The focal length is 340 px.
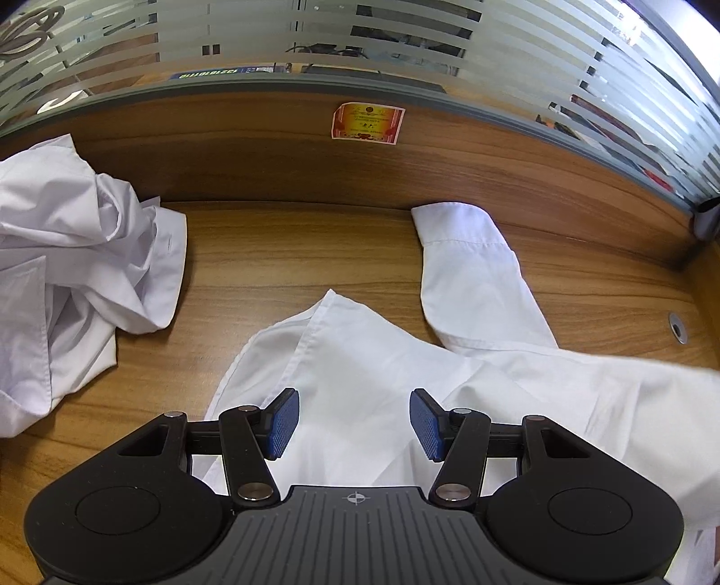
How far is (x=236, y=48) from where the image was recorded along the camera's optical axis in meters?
0.21

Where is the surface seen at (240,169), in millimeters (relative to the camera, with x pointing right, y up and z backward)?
(-118, 142, -301)

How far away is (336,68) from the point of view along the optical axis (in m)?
0.24

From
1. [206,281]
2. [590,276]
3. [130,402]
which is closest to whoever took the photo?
[130,402]

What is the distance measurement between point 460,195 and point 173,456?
36.1cm

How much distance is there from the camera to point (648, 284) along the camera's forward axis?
40.2 centimetres

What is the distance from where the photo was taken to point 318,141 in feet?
0.94

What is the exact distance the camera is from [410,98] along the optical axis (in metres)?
0.25

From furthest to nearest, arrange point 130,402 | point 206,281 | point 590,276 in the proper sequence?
1. point 590,276
2. point 206,281
3. point 130,402

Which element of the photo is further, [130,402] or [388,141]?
[388,141]

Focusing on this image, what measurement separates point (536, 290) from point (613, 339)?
125 millimetres

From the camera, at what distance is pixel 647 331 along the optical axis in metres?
0.34

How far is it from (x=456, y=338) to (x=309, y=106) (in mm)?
236

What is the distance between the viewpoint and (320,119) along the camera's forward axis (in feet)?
0.88

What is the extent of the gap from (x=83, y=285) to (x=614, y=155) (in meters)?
0.57

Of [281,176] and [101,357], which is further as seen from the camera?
[281,176]

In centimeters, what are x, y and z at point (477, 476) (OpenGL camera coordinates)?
(2.6, -3.6, -6.5)

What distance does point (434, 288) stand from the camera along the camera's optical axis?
0.964 feet

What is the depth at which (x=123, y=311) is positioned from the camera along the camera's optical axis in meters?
0.21

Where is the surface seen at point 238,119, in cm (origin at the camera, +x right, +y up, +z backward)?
(-10.8, 17.4, -25.6)

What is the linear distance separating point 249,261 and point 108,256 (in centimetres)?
12.8

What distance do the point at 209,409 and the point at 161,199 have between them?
0.814 feet

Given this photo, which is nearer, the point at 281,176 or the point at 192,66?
the point at 192,66
